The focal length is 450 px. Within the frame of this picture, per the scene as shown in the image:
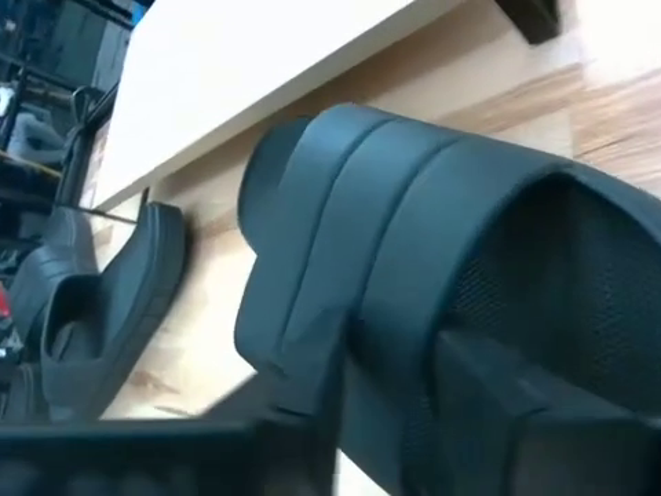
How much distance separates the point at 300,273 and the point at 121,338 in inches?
11.28

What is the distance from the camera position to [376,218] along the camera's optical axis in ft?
0.325

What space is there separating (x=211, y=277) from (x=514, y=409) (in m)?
0.269

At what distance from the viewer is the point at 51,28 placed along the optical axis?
4.252 meters

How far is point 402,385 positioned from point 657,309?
56mm

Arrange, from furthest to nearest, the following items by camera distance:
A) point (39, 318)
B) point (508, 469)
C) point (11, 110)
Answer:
point (11, 110), point (39, 318), point (508, 469)

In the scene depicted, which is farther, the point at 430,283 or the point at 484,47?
the point at 484,47

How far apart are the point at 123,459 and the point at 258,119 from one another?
226mm

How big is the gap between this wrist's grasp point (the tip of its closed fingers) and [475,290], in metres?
0.021

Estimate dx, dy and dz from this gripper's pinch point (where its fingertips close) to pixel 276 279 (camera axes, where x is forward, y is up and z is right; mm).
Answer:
(10, 10, -29)

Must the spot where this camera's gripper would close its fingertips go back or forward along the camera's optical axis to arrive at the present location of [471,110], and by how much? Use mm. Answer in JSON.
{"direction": "forward", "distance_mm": 64}

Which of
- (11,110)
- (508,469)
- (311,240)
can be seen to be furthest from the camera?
(11,110)

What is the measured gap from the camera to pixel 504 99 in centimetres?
16.3

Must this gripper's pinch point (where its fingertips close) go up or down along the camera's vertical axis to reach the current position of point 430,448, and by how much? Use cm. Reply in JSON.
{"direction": "down", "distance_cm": 2.4}

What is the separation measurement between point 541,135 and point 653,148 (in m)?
0.034

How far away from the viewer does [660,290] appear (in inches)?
3.58

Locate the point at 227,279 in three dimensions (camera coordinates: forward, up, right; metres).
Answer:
(0.290, -0.020, -0.065)

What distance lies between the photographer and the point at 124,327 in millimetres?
344

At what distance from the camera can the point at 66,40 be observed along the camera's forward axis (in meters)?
4.347

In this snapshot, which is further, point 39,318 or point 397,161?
point 39,318

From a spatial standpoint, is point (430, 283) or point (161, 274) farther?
point (161, 274)

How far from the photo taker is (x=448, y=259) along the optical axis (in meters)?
0.087

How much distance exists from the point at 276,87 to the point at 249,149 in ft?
0.315

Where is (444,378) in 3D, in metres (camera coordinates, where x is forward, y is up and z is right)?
(0.086, -0.025, 0.022)

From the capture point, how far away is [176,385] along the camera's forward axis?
310mm

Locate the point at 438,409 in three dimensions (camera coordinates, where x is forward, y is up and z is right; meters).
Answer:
(0.091, -0.033, 0.022)

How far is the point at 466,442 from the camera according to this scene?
7.6 centimetres
